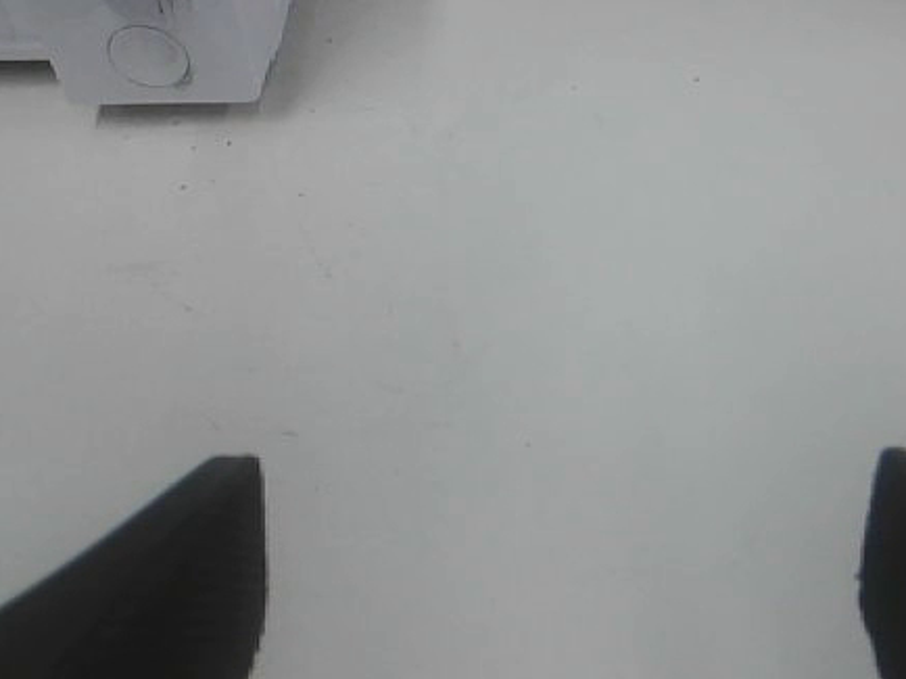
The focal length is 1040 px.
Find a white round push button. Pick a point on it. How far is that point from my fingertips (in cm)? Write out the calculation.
Where the fingertips would meet: at (567, 526), depth: about 12.0 cm
White round push button: at (145, 55), depth: about 49.2 cm
Ahead = object depth - fingertip depth = 49.2 - 12.0 = 37.2 cm
Right of the fingertips: about -19.7 cm
Down from the fingertips: about -12.5 cm
Straight-line distance = sqrt(ahead^2 + right^2 + down^2) = sqrt(37.2^2 + (-19.7)^2 + (-12.5)^2) = 43.9 cm
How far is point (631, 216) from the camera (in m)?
0.492
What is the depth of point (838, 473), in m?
0.402
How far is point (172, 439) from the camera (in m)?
0.410
